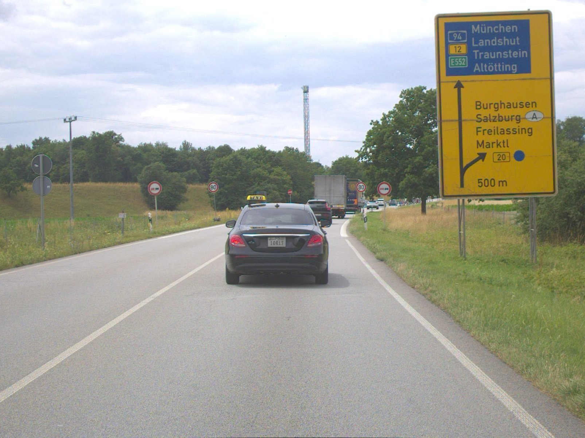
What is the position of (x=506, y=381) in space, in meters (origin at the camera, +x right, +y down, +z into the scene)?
(1.84, 1.39, 10.76)

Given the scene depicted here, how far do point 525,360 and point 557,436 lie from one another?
320cm

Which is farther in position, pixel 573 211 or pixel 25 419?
pixel 573 211

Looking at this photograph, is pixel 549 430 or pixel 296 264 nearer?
pixel 549 430

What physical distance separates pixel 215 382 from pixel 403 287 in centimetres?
1166

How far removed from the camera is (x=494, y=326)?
13738 millimetres

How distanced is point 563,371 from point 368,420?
249 centimetres

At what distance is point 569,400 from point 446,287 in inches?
441

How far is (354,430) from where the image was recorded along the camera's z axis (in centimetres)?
840

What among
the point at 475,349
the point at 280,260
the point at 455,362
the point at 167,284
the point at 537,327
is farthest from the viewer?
the point at 167,284

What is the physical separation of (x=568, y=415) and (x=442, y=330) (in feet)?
18.9

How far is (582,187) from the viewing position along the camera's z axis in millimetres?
39761

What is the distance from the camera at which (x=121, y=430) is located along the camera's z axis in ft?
27.4

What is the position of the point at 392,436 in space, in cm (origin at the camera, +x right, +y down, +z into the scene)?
(65, 142, 822)

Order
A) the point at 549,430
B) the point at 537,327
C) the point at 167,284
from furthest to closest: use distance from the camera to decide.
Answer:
the point at 167,284
the point at 537,327
the point at 549,430

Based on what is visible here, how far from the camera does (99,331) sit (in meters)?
14.8

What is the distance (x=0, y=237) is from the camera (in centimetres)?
4348

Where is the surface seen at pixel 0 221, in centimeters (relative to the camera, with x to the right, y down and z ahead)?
(-1084, 9, 4667)

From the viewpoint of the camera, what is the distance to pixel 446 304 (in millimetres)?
18259

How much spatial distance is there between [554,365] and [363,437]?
3.32 metres

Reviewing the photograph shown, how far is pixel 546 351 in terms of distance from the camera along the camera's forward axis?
11.7m

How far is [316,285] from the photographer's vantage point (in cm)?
2261

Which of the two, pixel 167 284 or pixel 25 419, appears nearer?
pixel 25 419
